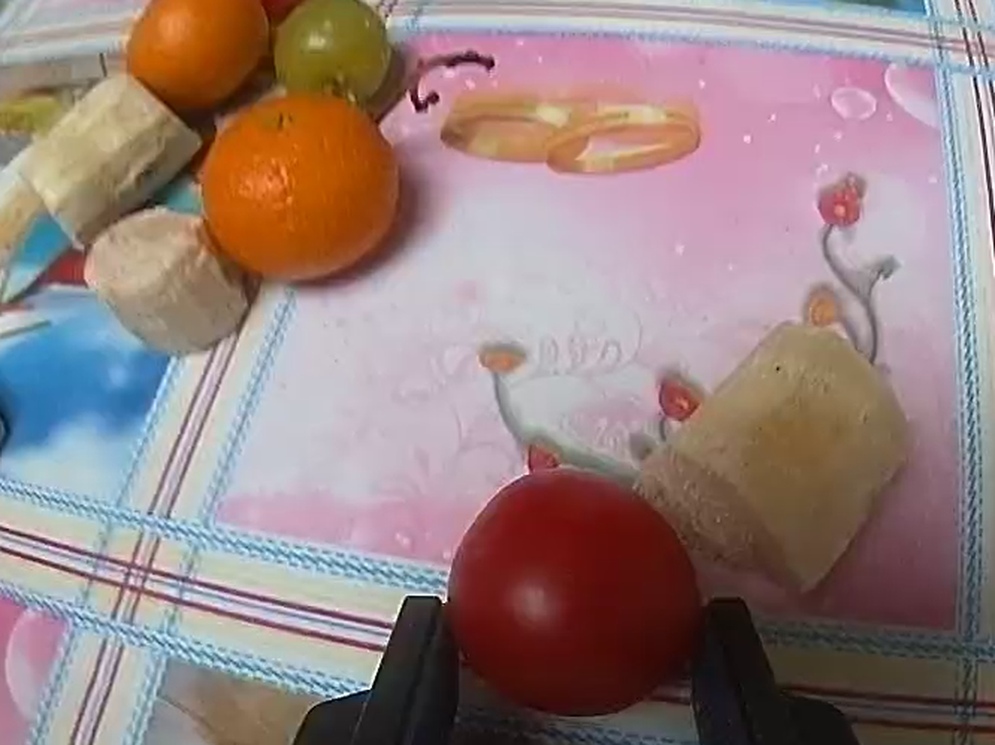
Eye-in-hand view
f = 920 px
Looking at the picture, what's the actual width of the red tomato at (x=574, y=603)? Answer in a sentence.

It's about 1.2 in across.

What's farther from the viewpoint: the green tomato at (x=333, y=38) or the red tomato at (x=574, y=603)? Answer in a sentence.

The green tomato is more distant.

